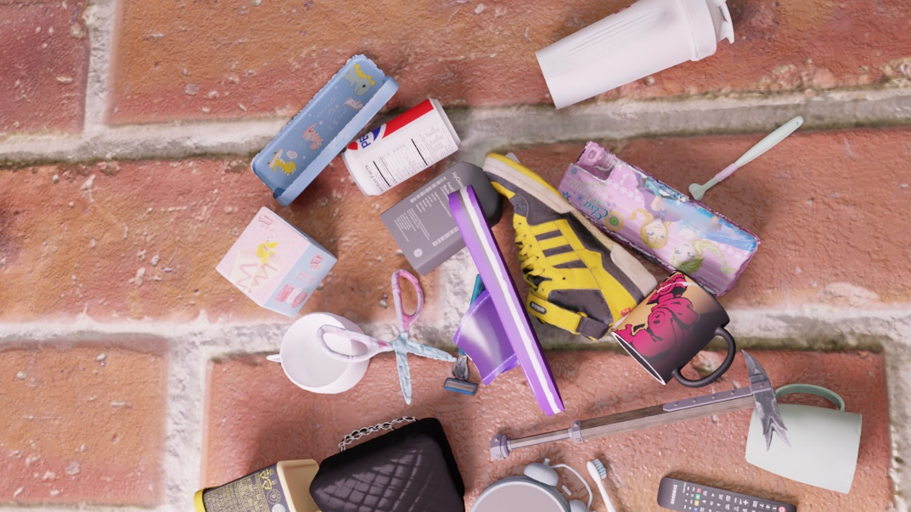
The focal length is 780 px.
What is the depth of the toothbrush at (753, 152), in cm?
90.2
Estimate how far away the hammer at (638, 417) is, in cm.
85.4
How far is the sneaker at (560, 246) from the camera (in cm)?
87.4
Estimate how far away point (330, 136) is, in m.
0.955
